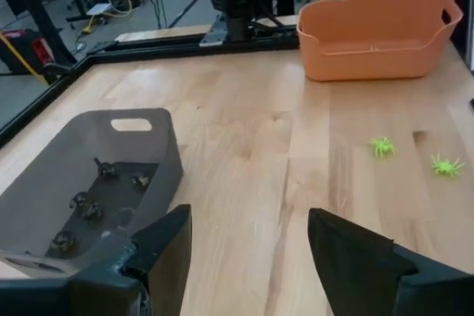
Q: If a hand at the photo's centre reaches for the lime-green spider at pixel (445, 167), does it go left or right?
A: right
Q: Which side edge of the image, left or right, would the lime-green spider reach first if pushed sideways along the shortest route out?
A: right
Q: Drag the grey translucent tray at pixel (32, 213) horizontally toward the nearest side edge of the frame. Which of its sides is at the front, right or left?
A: left
